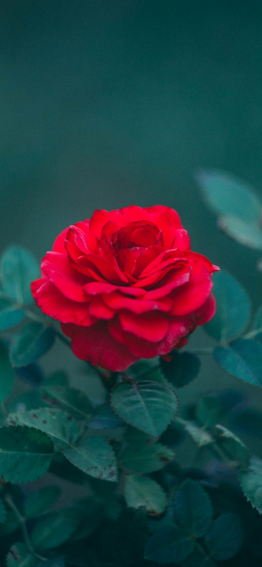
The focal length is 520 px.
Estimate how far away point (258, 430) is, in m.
0.23
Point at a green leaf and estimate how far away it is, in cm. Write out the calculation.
Pixel: (228, 308)
Edge pixels: (227, 342), (229, 274)
Apparent size = √((229 - 227)² + (342 - 274)²) = 68 px
Actual size ≈ 2.9 cm
Depth = focal length × actual size / apparent size = 520 × 2.9 / 68 = 22.2 cm
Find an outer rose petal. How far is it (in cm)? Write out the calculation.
Pixel: (99, 347)
Edge pixels: (61, 325), (131, 364)
Apparent size = √((131 - 61)² + (364 - 325)²) = 80 px
Actual size ≈ 2.4 cm
Depth = focal length × actual size / apparent size = 520 × 2.4 / 80 = 15.6 cm
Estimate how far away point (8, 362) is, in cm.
21.3
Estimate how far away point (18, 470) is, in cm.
17.4
